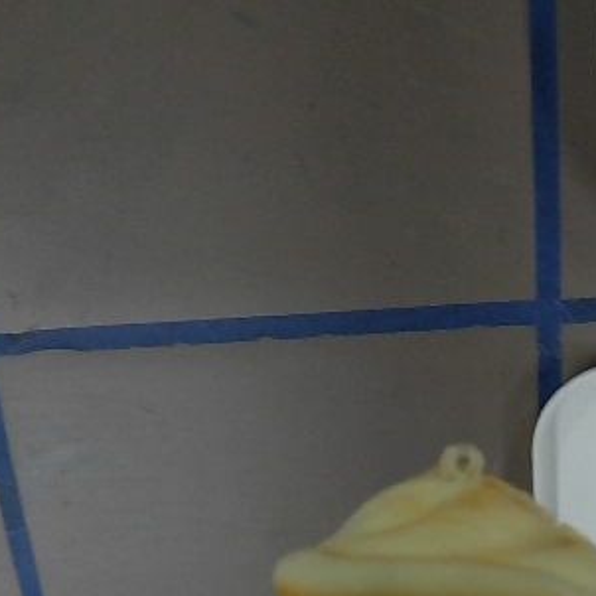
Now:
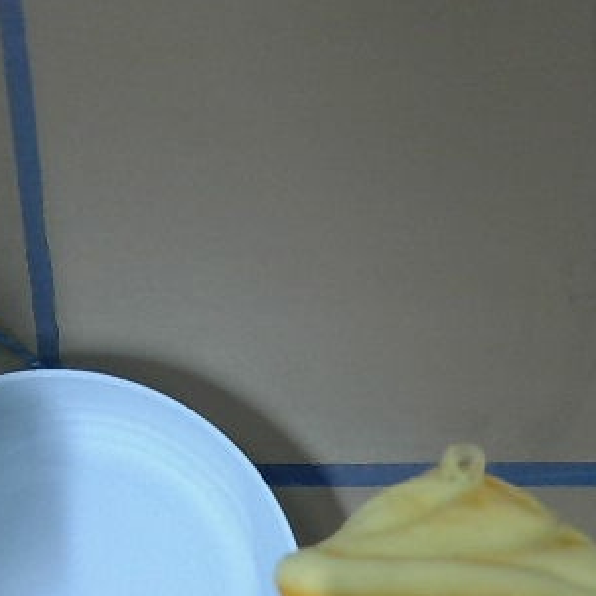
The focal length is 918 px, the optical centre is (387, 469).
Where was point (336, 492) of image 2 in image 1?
out of view
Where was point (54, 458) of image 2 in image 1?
out of view
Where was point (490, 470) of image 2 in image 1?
out of view
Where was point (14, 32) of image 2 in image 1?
out of view
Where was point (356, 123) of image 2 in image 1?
out of view
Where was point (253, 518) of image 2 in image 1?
out of view
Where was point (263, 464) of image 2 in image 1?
out of view
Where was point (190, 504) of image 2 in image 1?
out of view
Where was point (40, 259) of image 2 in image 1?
out of view
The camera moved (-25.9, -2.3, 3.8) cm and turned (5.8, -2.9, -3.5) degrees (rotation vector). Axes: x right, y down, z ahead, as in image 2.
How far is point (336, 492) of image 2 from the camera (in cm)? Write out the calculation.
Match in image 1: out of view, so can't triangulate
Depth ≈ 37.5 cm
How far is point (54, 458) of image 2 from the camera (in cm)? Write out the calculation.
Match in image 1: out of view, so can't triangulate
Depth ≈ 38.2 cm
